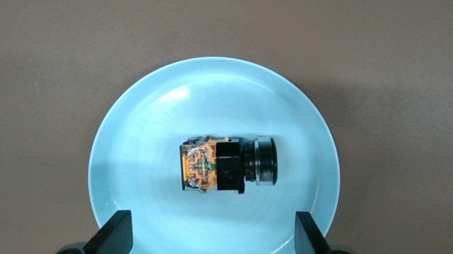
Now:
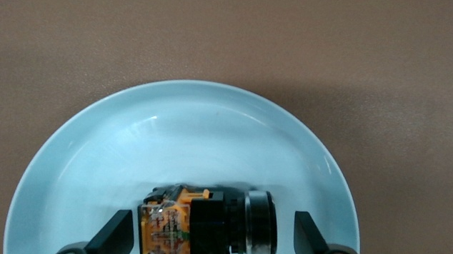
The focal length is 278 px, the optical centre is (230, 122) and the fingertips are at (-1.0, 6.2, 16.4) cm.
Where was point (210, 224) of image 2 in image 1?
[230, 157]
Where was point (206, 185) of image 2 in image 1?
[225, 135]
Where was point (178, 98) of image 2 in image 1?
[204, 71]
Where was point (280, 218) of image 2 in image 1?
[280, 156]
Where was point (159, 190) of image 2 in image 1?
[192, 138]
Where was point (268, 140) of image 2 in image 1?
[272, 102]
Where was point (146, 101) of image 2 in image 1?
[181, 74]
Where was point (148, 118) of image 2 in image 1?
[182, 87]
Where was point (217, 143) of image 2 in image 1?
[234, 104]
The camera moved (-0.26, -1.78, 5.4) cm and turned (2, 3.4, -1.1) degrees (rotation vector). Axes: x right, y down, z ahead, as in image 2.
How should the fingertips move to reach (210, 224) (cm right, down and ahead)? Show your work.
Same point in image 1: (230, 157)
Lens distortion: small
With the camera's turn undone = (230, 157) rotated by (-2, -3.4, 1.1) degrees = (213, 167)
Shift in y = 167 − 224 = -57 px
Pixels from centre = 167 − 122 = 45 px
Depth = (focal length × move down − pixels from centre × move ahead) / shift = (278 × (-1.78) − 45 × 5.4) / (-57) = (-494.84 − 243) / (-57) = -737.84 / (-57) = 12.9 cm
Right of the camera = (x − centre x) × depth / focal length = (210 − 230) × 12.9 / 278 = -0.9 cm
Down from the camera = (y − centre y) × depth / focal length = (224 − 122) × 12.9 / 278 = 4.7 cm
Offset = (right, down, depth) − fingertips = (-0.9, 4.7, 12.9) − (-1.0, 6.2, 16.4) = (0.1, -1.5, -3.5) cm
Between the fingers? maybe
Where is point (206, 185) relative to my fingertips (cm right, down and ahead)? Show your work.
Same point in image 1: (225, 135)
Lens distortion: small
With the camera's turn undone = (225, 135) rotated by (-2, -3.4, 1.1) degrees = (208, 145)
Shift in y = 145 − 185 = -40 px
Pixels from centre = 145 − 122 = 23 px
Depth = (focal length × move down − pixels from centre × move ahead) / shift = (278 × (-1.78) − 23 × 5.4) / (-40) = (-494.84 − 124.2) / (-40) = -619.04 / (-40) = 15.5 cm
Right of the camera = (x − centre x) × depth / focal length = (206 − 230) × 15.5 / 278 = -1.3 cm
Down from the camera = (y − centre y) × depth / focal length = (185 − 122) × 15.5 / 278 = 3.5 cm
Offset = (right, down, depth) − fingertips = (-1.3, 3.5, 15.5) − (-1.0, 6.2, 16.4) = (-0.3, -2.7, -0.9) cm
Between the fingers? no
